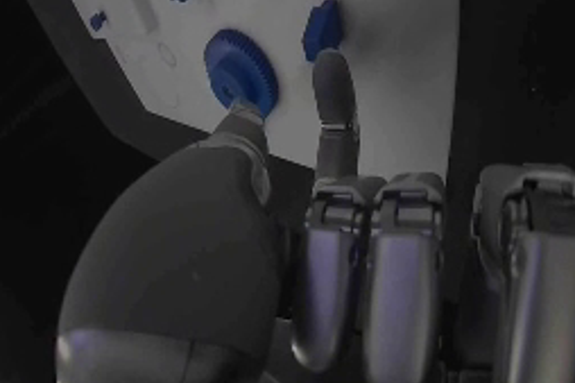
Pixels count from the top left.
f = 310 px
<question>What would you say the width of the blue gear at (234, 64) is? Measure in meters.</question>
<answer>0.060 meters</answer>
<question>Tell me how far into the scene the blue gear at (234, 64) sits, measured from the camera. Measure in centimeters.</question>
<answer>20.5 centimeters</answer>
